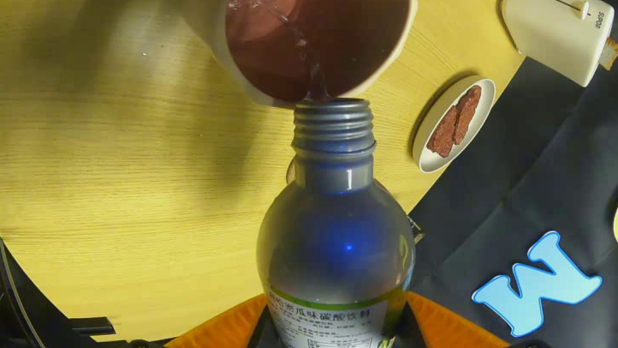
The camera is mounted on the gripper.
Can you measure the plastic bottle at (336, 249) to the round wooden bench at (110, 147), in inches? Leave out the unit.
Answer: 8.8
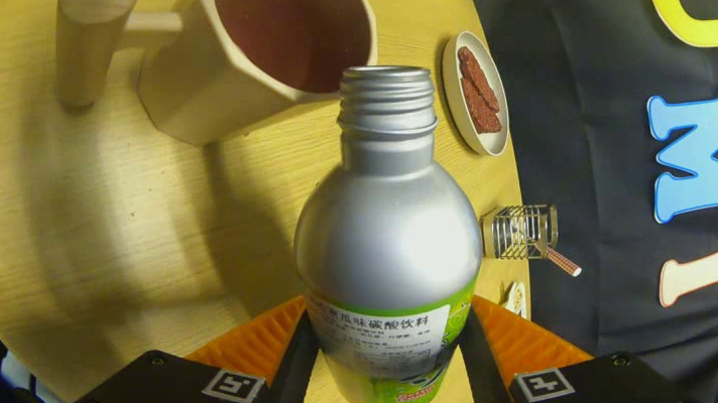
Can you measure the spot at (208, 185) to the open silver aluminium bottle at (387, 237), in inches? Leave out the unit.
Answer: 6.6
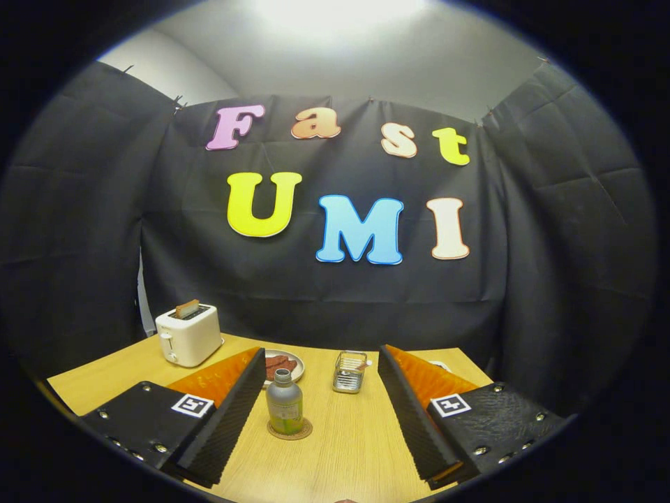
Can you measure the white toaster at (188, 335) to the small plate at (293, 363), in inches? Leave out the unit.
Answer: 12.4
